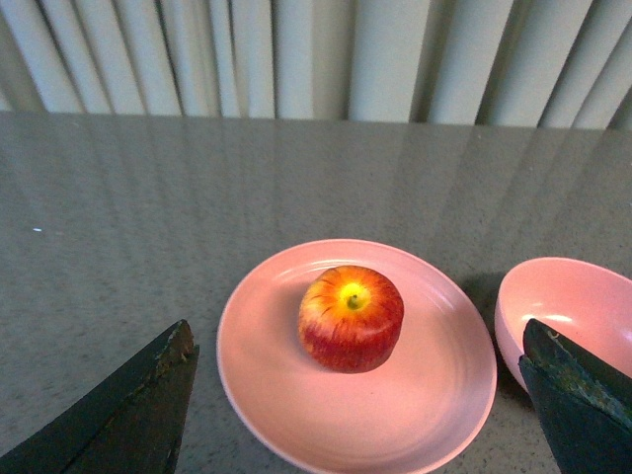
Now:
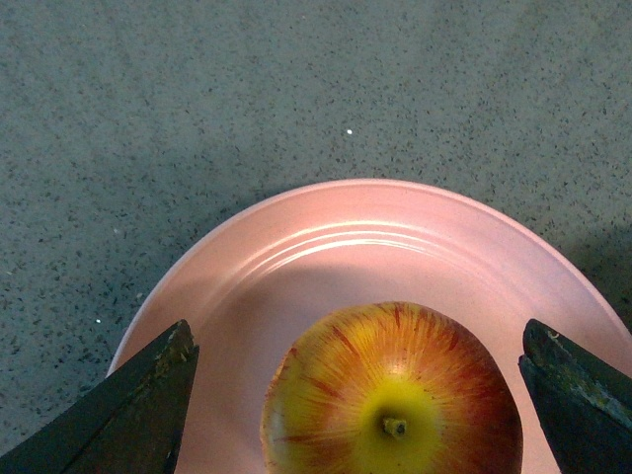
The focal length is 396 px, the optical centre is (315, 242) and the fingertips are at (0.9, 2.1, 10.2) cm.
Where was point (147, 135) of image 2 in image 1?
[232, 223]
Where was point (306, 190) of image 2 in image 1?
[316, 242]
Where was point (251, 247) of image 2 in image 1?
[288, 267]
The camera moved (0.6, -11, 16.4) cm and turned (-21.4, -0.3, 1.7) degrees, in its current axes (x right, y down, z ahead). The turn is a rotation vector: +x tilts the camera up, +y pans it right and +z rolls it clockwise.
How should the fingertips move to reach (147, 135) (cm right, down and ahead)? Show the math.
Match in image 1: (232, 223)
Lens distortion: small
Without the rotation = (232, 223) rotated by (21.4, 0.3, -1.7) degrees = (224, 67)
Disparity in x = 224 - 147 = 77 px
Pixels from centre = 224 - 315 = -91 px
Depth = (focal length · move right - pixels from centre · move ahead) / disparity = (396 · 0.6 - (-91) · 16.4) / 77 = (237.6 - (-1492.4)) / 77 = 1730 / 77 = 22.5 cm
Right of the camera ≈ -9.7 cm
Down from the camera ≈ -6.1 cm
From the fingertips = (right, down, depth) - fingertips = (-9.7, -6.1, 22.5) - (0.9, 2.1, 10.2) = (-10.6, -8.2, 12.3) cm
Between the fingers? no
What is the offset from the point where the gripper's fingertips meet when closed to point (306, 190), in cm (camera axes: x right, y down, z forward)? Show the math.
Match in image 1: (316, 242)
Lens distortion: small
Without the rotation = (316, 242) rotated by (21.4, 0.3, -1.7) degrees = (316, 87)
Disparity in y = 87 - 190 = -103 px
Pixels from centre = 87 - 242 = -155 px
Depth = (focal length · move down - pixels from centre · move ahead) / disparity = (396 · (-11) - (-155) · 16.4) / (-103) = (-4356 - (-2542)) / (-103) = -1814 / (-103) = 17.6 cm
Right of the camera = (x - centre x) · depth / focal length = (306 - 315) · 17.6 / 396 = -0.4 cm
Down from the camera = (y - centre y) · depth / focal length = (190 - 242) · 17.6 / 396 = -2.3 cm
From the fingertips = (right, down, depth) - fingertips = (-0.4, -2.3, 17.6) - (0.9, 2.1, 10.2) = (-1.3, -4.4, 7.4) cm
Between the fingers? no
